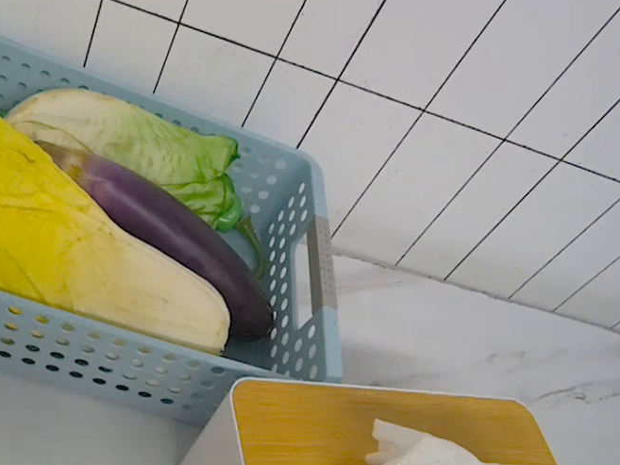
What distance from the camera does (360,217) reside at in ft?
1.999

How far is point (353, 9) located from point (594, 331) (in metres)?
0.417

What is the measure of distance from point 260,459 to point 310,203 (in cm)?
21.0

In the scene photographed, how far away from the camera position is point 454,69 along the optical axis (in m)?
0.524

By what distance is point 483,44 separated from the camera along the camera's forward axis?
1.692 ft

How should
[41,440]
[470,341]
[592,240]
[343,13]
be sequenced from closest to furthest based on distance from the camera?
[41,440] < [343,13] < [470,341] < [592,240]

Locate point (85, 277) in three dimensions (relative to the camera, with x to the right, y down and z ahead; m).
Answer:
(-0.124, 0.024, 0.335)

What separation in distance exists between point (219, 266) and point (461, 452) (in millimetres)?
187

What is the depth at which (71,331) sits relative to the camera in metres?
0.327

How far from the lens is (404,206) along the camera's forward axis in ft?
2.007

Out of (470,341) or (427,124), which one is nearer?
(427,124)

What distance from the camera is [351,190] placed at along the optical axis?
0.586 meters

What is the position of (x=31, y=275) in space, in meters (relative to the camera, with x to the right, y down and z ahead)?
(-0.147, 0.022, 0.315)

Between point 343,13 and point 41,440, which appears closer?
point 41,440

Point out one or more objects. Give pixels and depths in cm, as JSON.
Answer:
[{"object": "vegetable basket", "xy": [42, 341], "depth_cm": 33.4}]

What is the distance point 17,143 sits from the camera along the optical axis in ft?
1.059

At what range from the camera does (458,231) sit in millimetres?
643

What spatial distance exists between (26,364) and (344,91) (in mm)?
307
